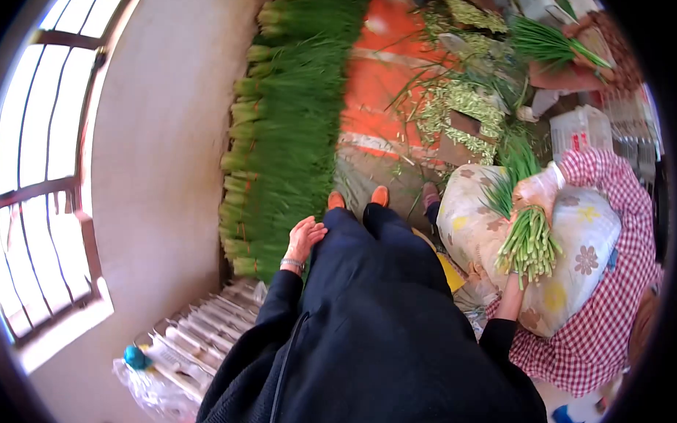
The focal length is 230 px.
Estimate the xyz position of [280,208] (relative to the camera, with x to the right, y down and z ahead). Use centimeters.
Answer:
(-31.0, -1.7, 117.6)

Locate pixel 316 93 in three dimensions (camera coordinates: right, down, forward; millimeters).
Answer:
(-104, -588, 1009)

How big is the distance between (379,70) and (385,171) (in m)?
0.587

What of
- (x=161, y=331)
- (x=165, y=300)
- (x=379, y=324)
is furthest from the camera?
(x=165, y=300)

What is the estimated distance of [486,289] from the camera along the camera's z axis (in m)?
0.493

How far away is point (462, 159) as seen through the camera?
1.048 meters

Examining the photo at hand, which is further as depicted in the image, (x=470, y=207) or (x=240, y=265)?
(x=240, y=265)

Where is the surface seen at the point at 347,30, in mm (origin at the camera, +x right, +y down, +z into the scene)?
(67, -1019, 962)

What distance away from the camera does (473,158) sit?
1006 mm

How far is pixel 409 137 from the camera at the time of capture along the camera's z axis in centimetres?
116.2

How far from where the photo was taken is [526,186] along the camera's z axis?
0.374 meters

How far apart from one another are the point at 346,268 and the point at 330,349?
23.9 cm

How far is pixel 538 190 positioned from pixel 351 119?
3.318ft

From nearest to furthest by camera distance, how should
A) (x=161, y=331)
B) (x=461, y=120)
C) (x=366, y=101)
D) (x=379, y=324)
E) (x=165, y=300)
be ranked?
(x=379, y=324) → (x=161, y=331) → (x=165, y=300) → (x=461, y=120) → (x=366, y=101)

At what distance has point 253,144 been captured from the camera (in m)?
1.129

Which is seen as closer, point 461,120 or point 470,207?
point 470,207

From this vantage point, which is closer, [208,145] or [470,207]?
[470,207]

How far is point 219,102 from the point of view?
0.953m

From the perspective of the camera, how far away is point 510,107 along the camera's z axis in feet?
3.080

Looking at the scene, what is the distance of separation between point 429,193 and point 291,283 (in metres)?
0.983

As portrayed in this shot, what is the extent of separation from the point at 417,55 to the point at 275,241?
53.96 inches

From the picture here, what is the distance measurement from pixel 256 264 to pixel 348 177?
2.361 ft

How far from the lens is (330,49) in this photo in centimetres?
95.8
